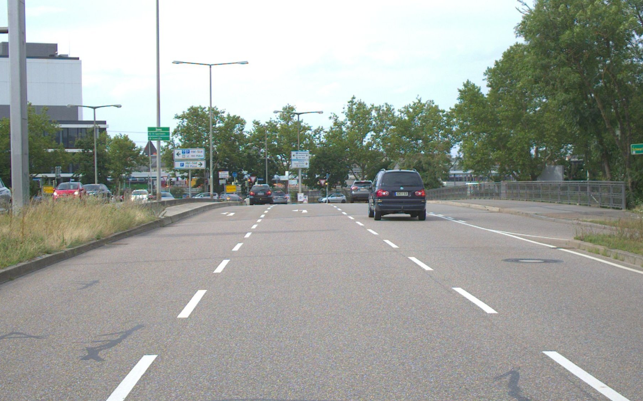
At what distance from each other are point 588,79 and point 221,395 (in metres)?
37.2

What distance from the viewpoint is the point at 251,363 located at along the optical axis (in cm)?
1004

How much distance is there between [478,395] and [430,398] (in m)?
0.35

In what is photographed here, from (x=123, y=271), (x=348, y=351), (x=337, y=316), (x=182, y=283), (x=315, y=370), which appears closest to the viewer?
(x=315, y=370)

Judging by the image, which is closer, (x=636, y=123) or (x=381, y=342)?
(x=381, y=342)

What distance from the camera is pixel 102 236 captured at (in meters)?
28.1

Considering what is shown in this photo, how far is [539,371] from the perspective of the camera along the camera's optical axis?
31.2 ft

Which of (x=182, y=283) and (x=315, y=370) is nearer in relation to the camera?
(x=315, y=370)

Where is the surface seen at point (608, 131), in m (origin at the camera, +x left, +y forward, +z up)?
(-11.32, 48.43, 2.70)

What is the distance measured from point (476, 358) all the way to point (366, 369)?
105 centimetres

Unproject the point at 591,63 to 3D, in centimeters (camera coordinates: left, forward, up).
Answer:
(-1057, 4801, 533)

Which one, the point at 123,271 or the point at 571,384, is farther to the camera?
the point at 123,271

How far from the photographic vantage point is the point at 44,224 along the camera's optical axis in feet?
88.4

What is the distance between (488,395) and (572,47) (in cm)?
3793

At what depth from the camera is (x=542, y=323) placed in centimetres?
1258

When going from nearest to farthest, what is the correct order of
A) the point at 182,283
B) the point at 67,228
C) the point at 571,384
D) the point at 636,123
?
the point at 571,384 → the point at 182,283 → the point at 67,228 → the point at 636,123

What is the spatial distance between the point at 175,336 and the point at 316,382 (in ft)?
9.73

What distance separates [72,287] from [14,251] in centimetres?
394

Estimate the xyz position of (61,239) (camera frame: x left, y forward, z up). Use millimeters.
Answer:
(5073, 23867, -764)

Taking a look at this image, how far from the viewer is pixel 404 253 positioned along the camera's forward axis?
23.5 m

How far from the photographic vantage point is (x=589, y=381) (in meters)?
8.98

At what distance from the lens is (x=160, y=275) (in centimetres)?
1937

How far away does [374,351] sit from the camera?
10581 mm
